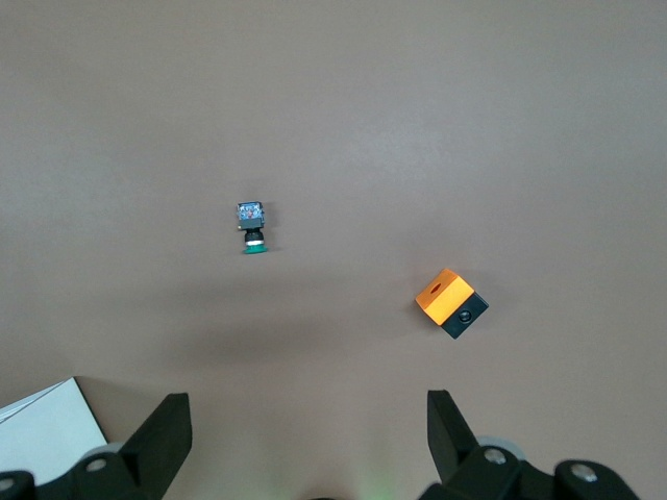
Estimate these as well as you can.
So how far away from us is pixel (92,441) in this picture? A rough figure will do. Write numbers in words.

sixty-five centimetres

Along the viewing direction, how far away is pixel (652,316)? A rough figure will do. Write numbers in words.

sixty-six centimetres

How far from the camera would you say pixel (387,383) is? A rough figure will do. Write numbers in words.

sixty-eight centimetres

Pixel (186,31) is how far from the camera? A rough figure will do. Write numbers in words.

sixty-one centimetres

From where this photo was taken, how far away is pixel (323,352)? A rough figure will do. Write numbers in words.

sixty-seven centimetres

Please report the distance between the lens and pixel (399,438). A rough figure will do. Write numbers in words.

sixty-nine centimetres

